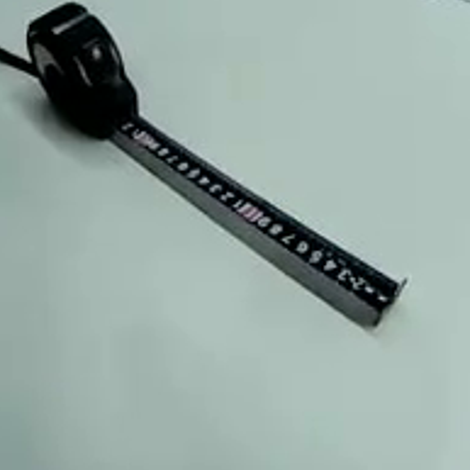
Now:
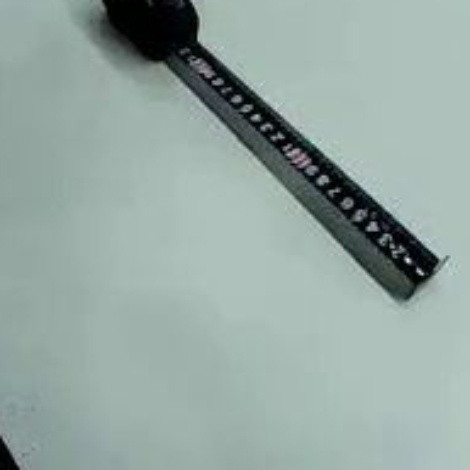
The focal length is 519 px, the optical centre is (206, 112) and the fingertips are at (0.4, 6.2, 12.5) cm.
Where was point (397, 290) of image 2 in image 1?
[363, 319]
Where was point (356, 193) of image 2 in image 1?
[309, 236]
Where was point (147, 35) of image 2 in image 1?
[89, 115]
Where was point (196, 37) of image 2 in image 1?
[136, 112]
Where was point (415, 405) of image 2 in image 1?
[399, 423]
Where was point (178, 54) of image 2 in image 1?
[122, 130]
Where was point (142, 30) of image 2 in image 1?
[84, 111]
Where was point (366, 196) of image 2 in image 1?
[319, 237]
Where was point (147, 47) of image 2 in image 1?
[91, 127]
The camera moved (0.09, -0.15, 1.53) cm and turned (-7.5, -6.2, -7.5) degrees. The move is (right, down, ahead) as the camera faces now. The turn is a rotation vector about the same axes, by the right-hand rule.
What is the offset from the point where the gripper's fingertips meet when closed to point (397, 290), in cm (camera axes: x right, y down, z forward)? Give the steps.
In image 1: (363, 319)
Lens distortion: too large to triangulate
Depth ≈ 24.3 cm
Right of the camera ≈ 9.8 cm
Down from the camera ≈ 9.2 cm
Offset = (right, down, depth) - fingertips = (9.8, 9.2, 24.3) - (0.4, 6.2, 12.5) = (9.4, 3.0, 11.8) cm
Between the fingers? no
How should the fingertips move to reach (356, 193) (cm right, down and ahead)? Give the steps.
In image 1: (309, 236)
Lens distortion: small
With the camera's turn undone = (309, 236) rotated by (7.5, 6.2, 7.5) degrees = (353, 184)
Shift in y = 184 - 193 = -9 px, too small to triangulate
Depth ≈ 27.0 cm
Right of the camera ≈ 8.1 cm
Down from the camera ≈ 4.4 cm
Offset = (right, down, depth) - fingertips = (8.1, 4.4, 27.0) - (0.4, 6.2, 12.5) = (7.7, -1.8, 14.5) cm
Between the fingers? no
